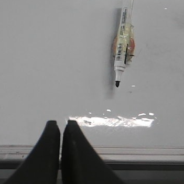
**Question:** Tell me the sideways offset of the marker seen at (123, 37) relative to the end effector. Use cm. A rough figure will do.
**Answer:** 8 centimetres right

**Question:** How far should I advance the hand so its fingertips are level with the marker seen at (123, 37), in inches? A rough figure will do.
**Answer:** 9 inches

